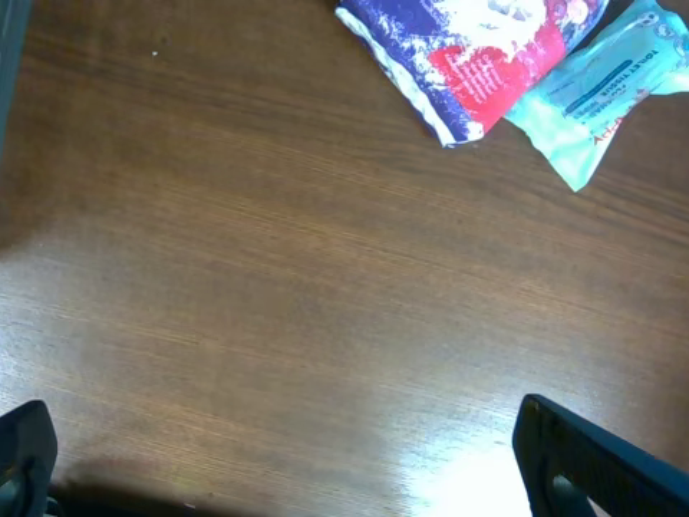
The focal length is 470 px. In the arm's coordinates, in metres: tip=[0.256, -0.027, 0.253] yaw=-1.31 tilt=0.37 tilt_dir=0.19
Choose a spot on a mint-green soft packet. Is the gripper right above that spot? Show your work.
Mint-green soft packet: at (642, 59)
Going straight down, the gripper lands at: (276, 274)
Offset right in the image ≈ 0.239 m
Offset up in the image ≈ 0.150 m
Image right, in the arm's axes = (cos(yaw), sin(yaw)) = (cos(-1.31), sin(-1.31)) = (0.258, -0.966)
Image up, in the arm's axes = (-sin(yaw), cos(yaw)) = (0.966, 0.258)
Move = offset right × image right + offset up × image up = 0.239 × (0.258, -0.966) + 0.150 × (0.966, 0.258) = (0.207, -0.192) m
Target = tip + move = (0.256, -0.027) + (0.207, -0.192) = (0.463, -0.219) m
Distance to move = √(0.207² + (-0.192)²) = 0.282 m
Lined up (within 0.02 m)? 0.282 ≥ 0.02, so no
